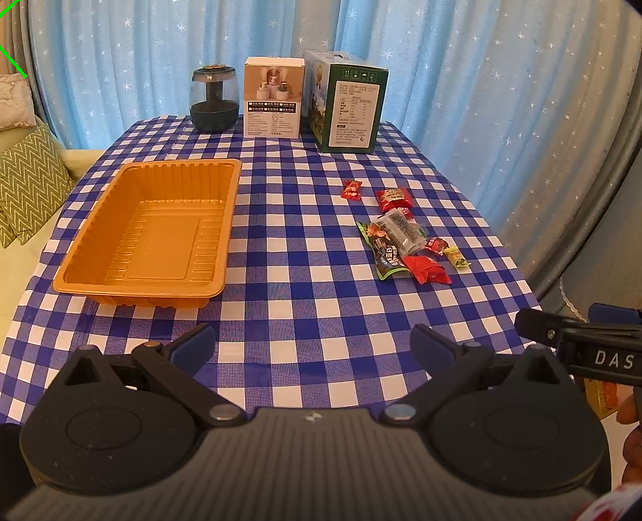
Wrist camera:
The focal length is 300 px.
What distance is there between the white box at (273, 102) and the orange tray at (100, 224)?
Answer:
450mm.
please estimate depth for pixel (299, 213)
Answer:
473mm.
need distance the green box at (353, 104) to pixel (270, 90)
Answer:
188mm.
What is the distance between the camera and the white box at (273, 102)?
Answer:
607mm.
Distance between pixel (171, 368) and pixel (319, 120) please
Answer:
621mm.
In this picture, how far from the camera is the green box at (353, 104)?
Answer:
559mm.
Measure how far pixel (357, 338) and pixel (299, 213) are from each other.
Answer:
228mm.
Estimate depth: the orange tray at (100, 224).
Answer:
341mm.
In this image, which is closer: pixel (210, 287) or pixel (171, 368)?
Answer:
Pixel (171, 368).
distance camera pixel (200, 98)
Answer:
627mm.
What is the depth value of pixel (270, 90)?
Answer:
587mm.
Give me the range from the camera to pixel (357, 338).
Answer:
326mm.
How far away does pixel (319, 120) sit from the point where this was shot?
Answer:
603mm.
